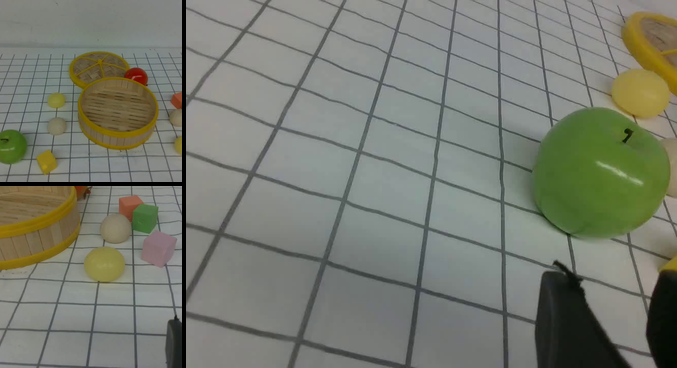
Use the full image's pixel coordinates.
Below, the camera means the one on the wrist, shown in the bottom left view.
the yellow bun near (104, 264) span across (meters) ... 0.054
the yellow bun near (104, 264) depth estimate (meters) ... 0.287
